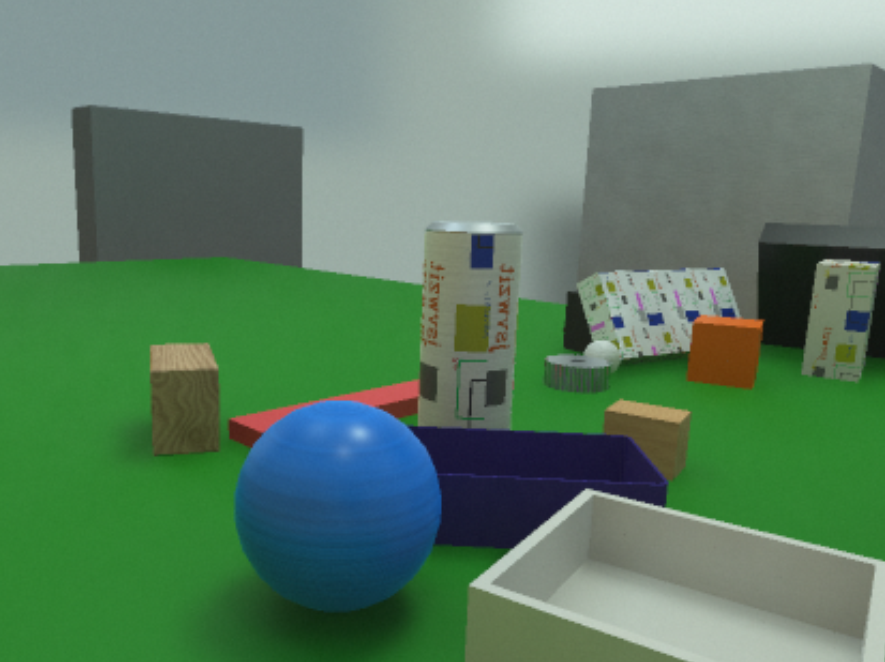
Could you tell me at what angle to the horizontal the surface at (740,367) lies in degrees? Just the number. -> 90
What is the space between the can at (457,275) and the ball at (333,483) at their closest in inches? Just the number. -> 4.3
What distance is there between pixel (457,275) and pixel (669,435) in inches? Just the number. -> 5.7
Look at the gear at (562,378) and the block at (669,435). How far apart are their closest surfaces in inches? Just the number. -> 5.6
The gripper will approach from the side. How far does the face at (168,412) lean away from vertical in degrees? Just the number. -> 0
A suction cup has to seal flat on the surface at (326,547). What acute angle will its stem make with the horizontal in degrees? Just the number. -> 0
